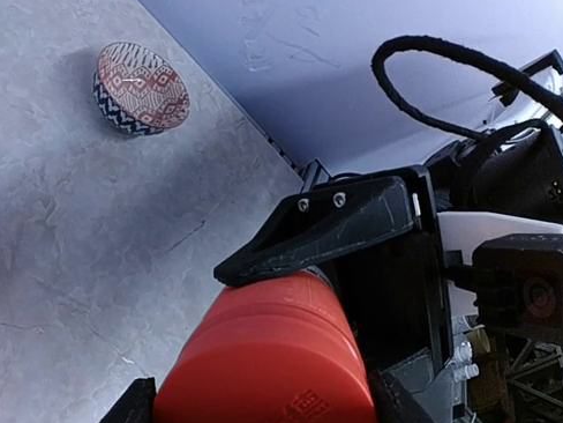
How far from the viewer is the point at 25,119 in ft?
1.07

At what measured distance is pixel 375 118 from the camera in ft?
2.19

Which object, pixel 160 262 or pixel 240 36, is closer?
pixel 160 262

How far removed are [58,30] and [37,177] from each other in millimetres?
216

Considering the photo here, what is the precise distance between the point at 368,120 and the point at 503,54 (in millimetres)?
257

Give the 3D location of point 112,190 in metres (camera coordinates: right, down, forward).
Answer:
(-0.164, -0.020, 0.372)

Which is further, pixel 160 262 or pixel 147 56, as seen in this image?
pixel 147 56

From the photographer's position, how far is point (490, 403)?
8.847 feet

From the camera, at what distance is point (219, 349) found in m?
0.08

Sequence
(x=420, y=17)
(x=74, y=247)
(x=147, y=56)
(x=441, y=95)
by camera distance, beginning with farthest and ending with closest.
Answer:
(x=441, y=95) > (x=420, y=17) > (x=147, y=56) > (x=74, y=247)

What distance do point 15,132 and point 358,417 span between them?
367 millimetres

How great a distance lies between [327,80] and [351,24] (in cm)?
10.3

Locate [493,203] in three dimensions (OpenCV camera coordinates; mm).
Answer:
(125, -3, 218)

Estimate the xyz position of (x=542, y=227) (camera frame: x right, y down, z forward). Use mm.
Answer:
(99, 7, 133)

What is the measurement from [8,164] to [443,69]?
0.61 meters

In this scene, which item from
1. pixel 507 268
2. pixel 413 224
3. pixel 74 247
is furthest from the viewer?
pixel 74 247

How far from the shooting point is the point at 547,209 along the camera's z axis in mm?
196

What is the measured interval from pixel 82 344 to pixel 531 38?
708mm

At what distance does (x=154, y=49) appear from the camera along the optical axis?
53.4 cm

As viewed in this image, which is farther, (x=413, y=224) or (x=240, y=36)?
(x=240, y=36)

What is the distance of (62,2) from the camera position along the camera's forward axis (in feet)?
1.41

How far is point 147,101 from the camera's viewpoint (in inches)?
17.55

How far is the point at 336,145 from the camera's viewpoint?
0.71m
